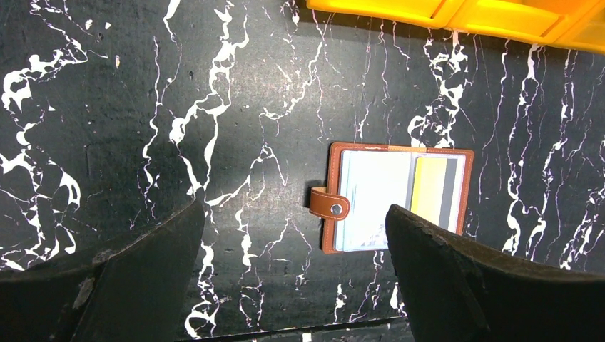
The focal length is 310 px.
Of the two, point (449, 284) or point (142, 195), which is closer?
point (449, 284)

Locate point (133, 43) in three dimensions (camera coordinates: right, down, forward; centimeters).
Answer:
(-11.9, -9.5, 22.2)

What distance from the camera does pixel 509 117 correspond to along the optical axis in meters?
0.33

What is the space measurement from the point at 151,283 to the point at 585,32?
39.6 centimetres

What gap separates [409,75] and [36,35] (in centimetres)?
29.3

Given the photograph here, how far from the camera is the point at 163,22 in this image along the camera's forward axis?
22.5 cm

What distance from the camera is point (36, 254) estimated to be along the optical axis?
22.8 cm

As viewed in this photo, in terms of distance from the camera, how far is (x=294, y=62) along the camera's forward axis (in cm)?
25.6

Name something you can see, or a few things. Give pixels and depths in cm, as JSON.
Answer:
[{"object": "yellow card", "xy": [435, 196], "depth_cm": 30.7}]

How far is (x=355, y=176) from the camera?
11.04 inches

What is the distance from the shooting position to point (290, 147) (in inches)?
10.53

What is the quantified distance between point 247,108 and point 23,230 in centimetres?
18.9

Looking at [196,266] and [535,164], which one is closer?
[196,266]

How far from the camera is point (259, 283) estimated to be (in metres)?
0.28

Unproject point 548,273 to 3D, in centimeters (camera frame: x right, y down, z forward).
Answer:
(5.7, 2.2, 6.9)

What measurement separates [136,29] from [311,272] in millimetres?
249

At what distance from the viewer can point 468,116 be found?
313 mm

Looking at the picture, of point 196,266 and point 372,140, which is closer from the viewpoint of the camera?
point 196,266
